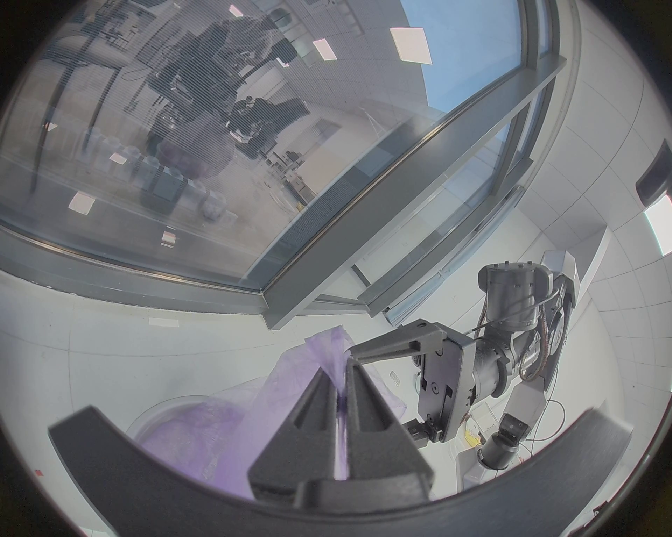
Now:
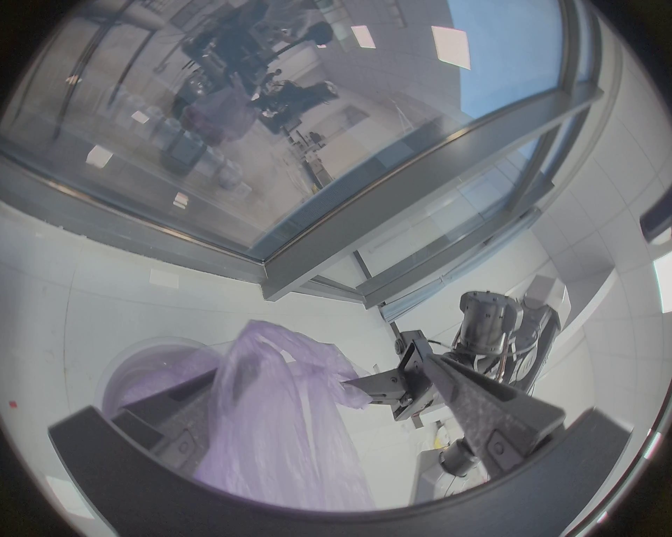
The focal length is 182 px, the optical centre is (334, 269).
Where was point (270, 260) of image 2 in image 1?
[268, 288]
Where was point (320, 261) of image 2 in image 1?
[322, 280]
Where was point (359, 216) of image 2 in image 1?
[351, 229]
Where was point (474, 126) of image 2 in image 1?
[448, 121]
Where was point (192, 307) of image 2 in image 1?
[196, 350]
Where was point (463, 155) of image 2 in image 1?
[442, 149]
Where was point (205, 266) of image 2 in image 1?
[203, 305]
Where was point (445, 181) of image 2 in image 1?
[429, 178]
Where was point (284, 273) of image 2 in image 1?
[285, 299]
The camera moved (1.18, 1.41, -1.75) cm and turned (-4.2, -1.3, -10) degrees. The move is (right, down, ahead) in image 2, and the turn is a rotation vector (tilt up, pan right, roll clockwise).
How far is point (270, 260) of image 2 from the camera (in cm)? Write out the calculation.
In image 1: (268, 288)
Lens distortion: small
With the camera's turn undone = (268, 288) rotated by (4.2, 1.3, 10) degrees = (272, 263)
Shift in y = 263 - 260 = 3 px, too small to triangulate
Depth by eye ≈ 74.2 cm
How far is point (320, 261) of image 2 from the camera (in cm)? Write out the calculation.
In image 1: (322, 280)
Lens distortion: small
With the camera's turn undone = (322, 280) rotated by (4.2, 1.3, 10) degrees = (326, 265)
Shift in x = 326 - 320 = 6 px, too small to triangulate
Depth by eye ≈ 65.4 cm
